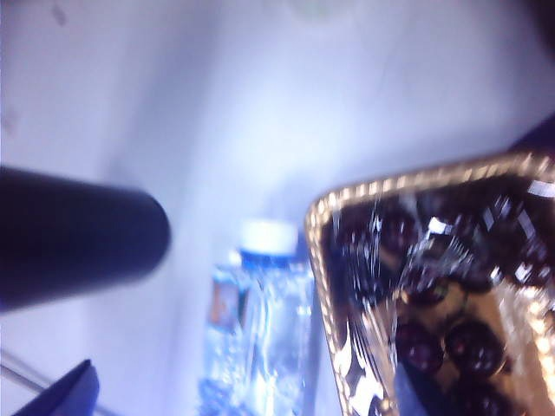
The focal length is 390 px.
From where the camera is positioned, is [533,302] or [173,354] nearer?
[533,302]

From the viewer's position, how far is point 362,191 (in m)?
0.212

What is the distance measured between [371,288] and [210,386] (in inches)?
4.08

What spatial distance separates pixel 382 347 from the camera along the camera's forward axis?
208 millimetres

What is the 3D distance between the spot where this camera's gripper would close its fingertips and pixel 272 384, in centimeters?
12.9

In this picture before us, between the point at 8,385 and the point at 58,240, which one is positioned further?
the point at 8,385

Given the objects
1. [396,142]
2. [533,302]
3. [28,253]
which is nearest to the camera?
[28,253]

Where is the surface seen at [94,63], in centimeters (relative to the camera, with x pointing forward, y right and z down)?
(27.7, -13.1, -10.0)

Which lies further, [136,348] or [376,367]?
[136,348]

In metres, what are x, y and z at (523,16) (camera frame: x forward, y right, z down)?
(0.224, 0.137, -0.108)

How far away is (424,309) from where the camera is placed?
0.204 m

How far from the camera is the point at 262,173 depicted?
247mm

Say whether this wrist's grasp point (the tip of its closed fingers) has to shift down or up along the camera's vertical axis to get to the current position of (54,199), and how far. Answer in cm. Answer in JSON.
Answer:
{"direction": "up", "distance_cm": 4.0}

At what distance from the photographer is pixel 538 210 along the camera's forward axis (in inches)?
7.52

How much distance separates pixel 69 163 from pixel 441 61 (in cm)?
25.0

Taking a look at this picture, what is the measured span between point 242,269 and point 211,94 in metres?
0.118

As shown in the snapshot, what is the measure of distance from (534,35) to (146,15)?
24.3cm

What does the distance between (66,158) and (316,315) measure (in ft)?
0.660

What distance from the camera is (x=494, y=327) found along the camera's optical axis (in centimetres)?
19.9

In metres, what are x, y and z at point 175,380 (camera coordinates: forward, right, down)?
(0.251, -0.068, 0.110)

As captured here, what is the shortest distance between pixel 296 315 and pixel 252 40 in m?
0.173

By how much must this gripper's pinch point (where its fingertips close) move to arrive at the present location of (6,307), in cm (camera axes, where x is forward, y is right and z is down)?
(6.0, -10.0, 0.3)

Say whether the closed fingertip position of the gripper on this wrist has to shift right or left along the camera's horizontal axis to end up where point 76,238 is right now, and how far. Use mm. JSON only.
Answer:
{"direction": "left", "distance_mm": 83}

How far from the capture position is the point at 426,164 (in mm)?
229

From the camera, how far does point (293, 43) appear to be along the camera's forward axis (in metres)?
0.249

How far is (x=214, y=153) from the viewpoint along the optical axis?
10.01 inches

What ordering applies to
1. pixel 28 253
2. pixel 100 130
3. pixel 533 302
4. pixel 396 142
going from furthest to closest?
pixel 100 130, pixel 396 142, pixel 533 302, pixel 28 253
